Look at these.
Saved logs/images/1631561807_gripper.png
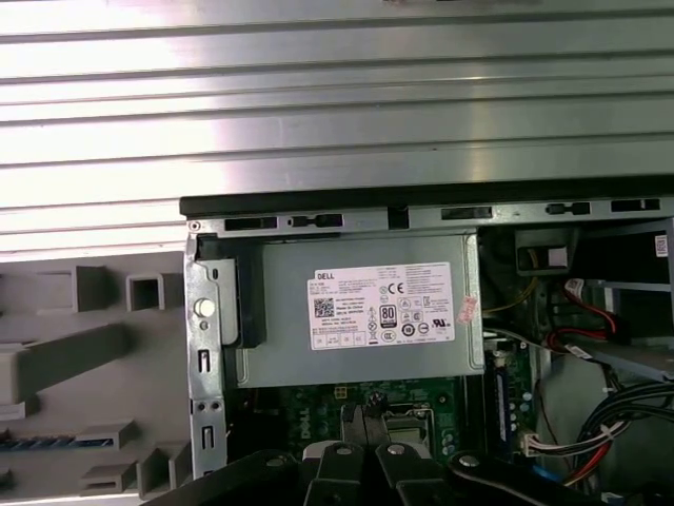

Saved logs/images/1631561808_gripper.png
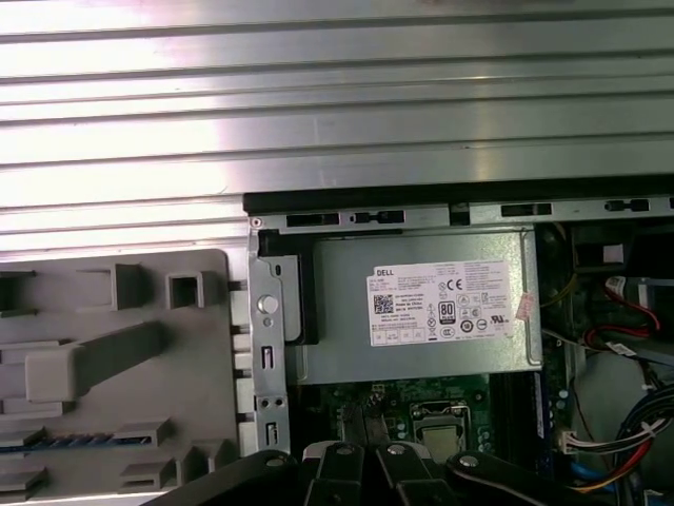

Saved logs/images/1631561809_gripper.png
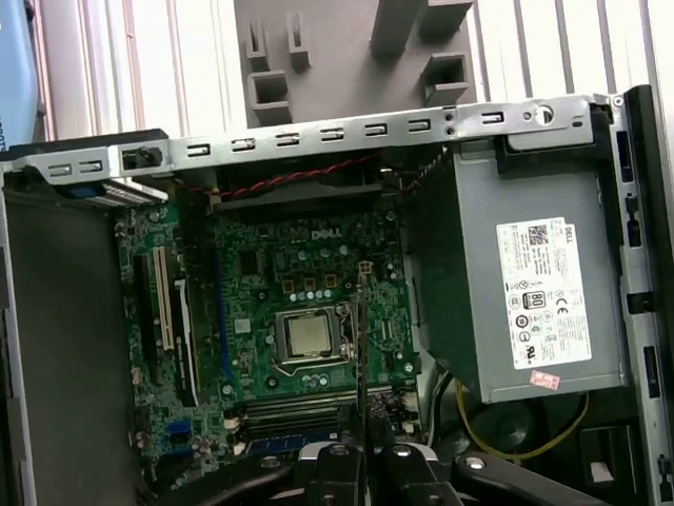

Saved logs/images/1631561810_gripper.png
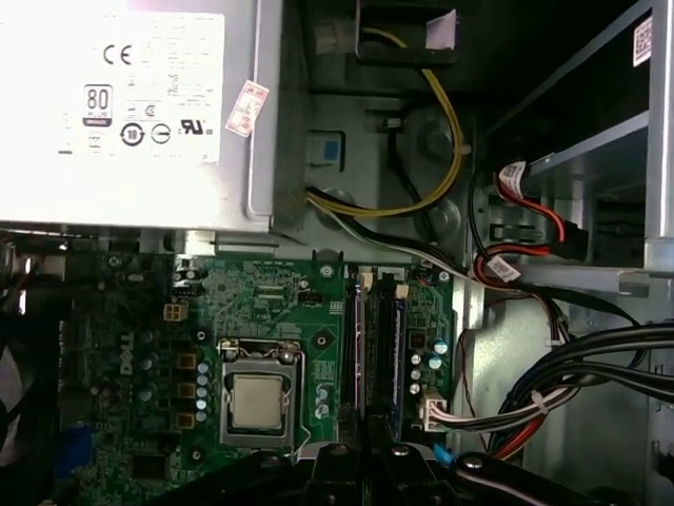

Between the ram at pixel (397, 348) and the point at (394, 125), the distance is 5.4 in.
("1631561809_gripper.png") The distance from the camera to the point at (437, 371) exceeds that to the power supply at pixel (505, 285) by 5.9 in.
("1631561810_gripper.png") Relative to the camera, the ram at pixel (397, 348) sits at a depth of 9.6 in.
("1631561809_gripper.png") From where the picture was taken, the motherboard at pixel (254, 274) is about 14.1 in away.
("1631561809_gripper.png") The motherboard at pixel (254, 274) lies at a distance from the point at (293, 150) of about 6.9 in.
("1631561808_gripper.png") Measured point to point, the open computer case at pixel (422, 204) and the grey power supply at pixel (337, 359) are 3.7 in apart.
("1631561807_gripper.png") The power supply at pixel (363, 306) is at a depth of 8.8 in.
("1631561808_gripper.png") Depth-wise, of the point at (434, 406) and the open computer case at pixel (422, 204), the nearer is the open computer case at pixel (422, 204).
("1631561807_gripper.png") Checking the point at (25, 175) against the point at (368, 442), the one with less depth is the point at (368, 442).
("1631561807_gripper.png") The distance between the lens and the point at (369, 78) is 15.2 in.
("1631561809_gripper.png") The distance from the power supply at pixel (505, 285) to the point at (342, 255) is 6.4 in.
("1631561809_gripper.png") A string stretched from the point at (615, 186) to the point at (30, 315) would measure 13.3 in.
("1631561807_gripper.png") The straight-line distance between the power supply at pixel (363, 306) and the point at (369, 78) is 10.0 in.
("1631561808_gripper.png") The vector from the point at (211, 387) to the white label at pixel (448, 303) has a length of 9.5 in.
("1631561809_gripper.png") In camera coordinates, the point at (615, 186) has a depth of 8.4 in.
